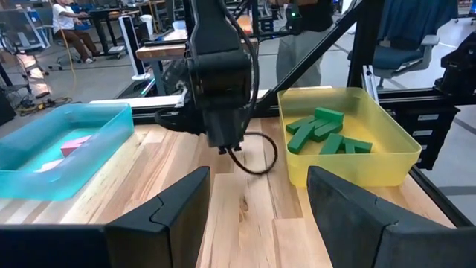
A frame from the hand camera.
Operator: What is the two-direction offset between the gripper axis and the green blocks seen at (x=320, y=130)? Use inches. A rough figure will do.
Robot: 6 in right; 4 in down
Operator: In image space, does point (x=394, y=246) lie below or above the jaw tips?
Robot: below
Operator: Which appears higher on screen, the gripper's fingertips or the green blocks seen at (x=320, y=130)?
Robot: the green blocks seen at (x=320, y=130)
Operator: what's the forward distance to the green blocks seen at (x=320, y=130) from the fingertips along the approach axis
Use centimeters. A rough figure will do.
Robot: 37 cm
